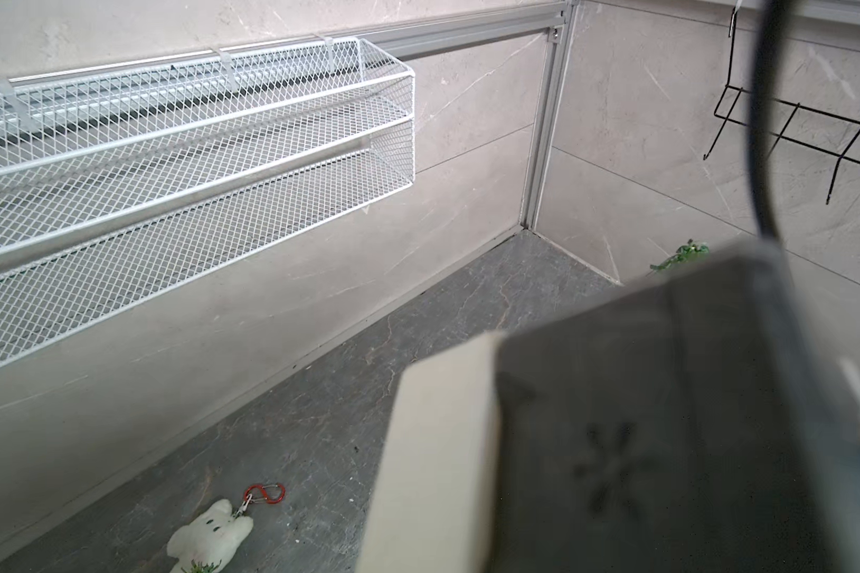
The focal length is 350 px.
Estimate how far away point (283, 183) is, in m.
0.440
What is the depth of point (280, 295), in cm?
55.1
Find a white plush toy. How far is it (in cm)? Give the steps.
Location: (206, 542)
Endpoints: (188, 524), (220, 570)
Size in the image = √((220 - 188)² + (570 - 524)²) = 56 px
Actual size ≈ 6.4 cm
Distance = focal length × actual size / size in the image = 350 × 6.4 / 56 = 40.0 cm
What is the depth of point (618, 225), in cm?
77.7
